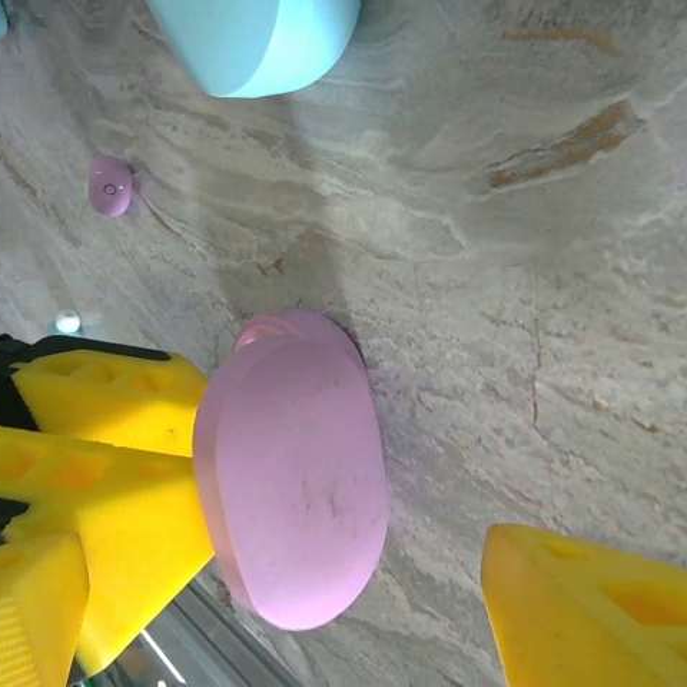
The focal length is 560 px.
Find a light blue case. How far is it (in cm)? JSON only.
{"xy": [242, 49], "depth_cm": 10.0}
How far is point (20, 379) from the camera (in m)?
0.138
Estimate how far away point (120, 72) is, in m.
0.185
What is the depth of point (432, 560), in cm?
13.9
